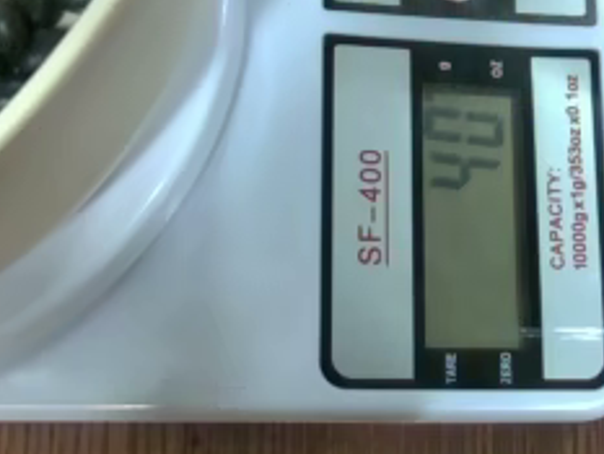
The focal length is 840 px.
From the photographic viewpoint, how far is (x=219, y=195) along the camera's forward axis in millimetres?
159

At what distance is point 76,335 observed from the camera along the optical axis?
6.09 inches

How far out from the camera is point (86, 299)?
15.2 cm

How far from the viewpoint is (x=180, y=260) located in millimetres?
157

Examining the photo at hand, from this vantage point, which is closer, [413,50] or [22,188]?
[22,188]

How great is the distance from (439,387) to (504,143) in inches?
1.93

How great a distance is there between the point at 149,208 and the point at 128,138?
1.89 inches

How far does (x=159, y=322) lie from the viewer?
15.5 cm

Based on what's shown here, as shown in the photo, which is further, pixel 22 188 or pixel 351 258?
pixel 351 258

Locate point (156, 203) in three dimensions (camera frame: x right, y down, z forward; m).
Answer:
(-0.025, -0.004, 0.153)

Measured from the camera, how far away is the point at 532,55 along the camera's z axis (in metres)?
0.167

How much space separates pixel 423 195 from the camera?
6.30 inches

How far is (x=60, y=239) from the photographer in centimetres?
14.5

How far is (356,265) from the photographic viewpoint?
0.156 meters

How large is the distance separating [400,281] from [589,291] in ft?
0.120

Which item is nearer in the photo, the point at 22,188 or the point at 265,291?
the point at 22,188

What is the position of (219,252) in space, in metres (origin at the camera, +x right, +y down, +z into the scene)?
(-0.015, 0.005, 0.157)

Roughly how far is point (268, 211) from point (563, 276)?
0.188 feet

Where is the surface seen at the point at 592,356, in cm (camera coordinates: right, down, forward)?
(5.5, 2.4, 15.4)

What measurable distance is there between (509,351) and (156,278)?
2.61 inches

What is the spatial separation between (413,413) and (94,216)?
0.066m
